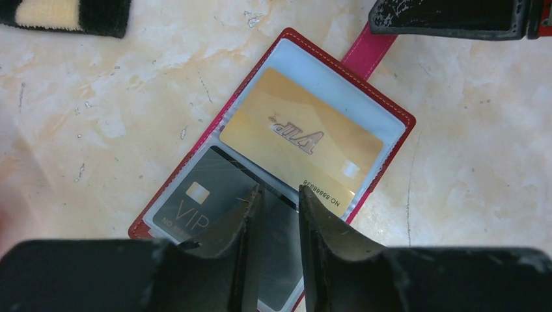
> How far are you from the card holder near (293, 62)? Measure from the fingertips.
80 mm.
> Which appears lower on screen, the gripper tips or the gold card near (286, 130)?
The gripper tips.
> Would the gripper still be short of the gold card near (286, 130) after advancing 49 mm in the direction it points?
No.
